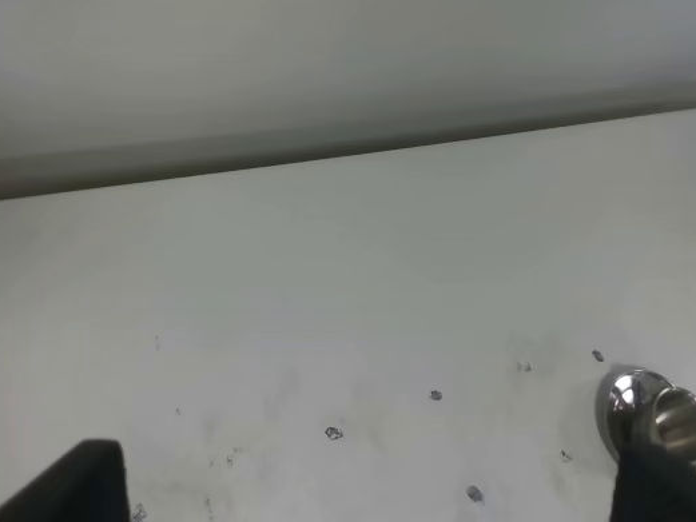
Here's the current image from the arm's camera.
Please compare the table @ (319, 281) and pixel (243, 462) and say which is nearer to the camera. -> pixel (243, 462)
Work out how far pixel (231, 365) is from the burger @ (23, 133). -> I don't see the burger anywhere in the frame.
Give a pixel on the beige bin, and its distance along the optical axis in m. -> I'd need a view that shows the beige bin, and this one doesn't.
